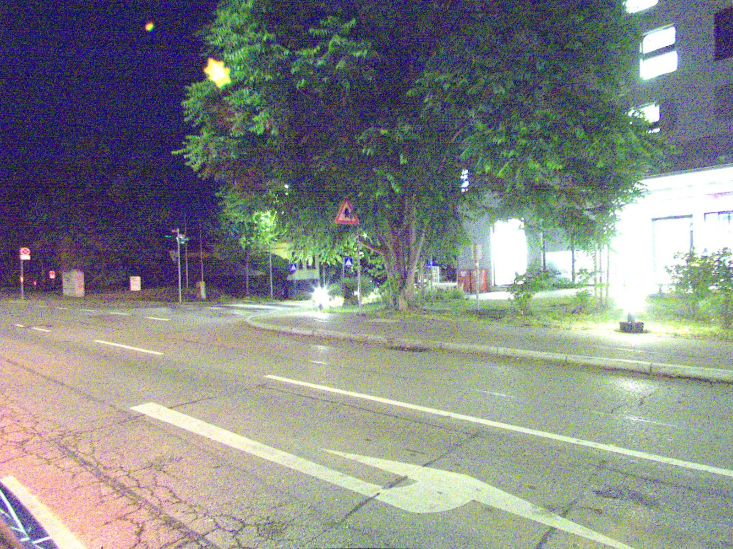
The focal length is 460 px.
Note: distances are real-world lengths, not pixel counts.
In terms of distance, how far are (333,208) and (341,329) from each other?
424cm

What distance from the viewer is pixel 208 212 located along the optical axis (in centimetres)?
3115

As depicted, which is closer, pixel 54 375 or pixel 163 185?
pixel 54 375

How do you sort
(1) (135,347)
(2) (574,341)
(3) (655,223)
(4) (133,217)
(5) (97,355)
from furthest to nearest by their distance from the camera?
(4) (133,217) → (3) (655,223) → (1) (135,347) → (5) (97,355) → (2) (574,341)

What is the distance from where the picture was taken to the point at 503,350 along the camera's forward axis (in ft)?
24.8

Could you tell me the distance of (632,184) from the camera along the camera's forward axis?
1102 cm

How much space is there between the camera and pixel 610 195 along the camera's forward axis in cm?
1132

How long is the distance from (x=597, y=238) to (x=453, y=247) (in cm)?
468

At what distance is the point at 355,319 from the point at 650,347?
661cm

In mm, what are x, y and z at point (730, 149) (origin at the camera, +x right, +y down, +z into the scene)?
(13390, -4482, 16768)

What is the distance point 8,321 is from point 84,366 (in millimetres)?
11597

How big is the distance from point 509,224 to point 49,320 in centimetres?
1528

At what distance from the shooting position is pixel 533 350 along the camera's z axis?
7.36 m

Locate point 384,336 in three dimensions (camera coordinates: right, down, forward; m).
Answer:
(0.37, 1.23, 9.35)

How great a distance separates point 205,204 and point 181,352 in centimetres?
2470

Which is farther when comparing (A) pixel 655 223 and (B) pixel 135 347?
(A) pixel 655 223

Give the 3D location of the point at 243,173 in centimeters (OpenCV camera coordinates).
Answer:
(-312, -250, 1162)

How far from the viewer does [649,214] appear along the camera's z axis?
20908 millimetres

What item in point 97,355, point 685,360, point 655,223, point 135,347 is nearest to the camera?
point 685,360

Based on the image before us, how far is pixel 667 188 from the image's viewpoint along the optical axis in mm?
18197

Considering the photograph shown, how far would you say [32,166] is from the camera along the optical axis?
126ft

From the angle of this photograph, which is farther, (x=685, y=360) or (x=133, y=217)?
(x=133, y=217)

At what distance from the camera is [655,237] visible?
1869cm
